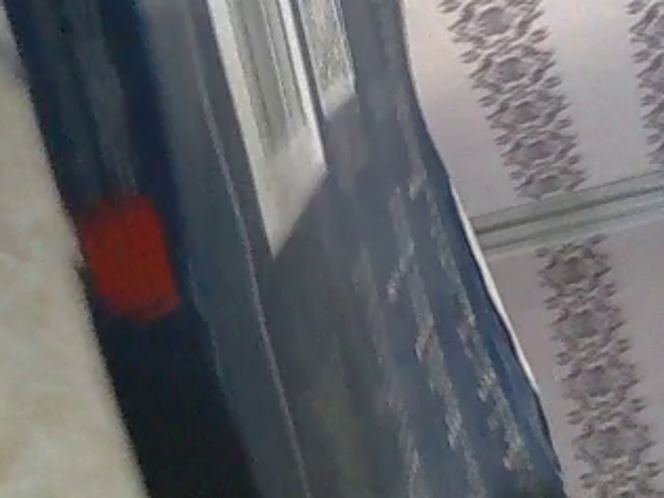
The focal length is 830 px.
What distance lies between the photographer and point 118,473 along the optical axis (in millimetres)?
625

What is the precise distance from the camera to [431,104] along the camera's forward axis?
71.5cm

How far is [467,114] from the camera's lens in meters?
0.73

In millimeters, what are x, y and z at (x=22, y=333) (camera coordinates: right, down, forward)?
(-203, 55, 565)

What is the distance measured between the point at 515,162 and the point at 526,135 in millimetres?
42

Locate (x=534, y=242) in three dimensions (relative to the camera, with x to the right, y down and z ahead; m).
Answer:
(0.215, -0.007, 0.861)

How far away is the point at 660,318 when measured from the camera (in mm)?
772

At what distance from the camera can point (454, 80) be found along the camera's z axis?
0.69m

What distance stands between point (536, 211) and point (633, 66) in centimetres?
21.0

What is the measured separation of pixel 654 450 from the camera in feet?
2.37

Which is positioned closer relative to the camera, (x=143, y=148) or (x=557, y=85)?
(x=143, y=148)

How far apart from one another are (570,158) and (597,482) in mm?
305

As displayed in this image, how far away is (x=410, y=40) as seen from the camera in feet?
2.14

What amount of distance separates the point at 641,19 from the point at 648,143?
16.9cm

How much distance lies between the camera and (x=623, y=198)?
82.3 cm

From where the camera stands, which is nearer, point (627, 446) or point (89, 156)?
point (89, 156)

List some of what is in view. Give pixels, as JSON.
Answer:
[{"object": "book", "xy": [293, 272]}]
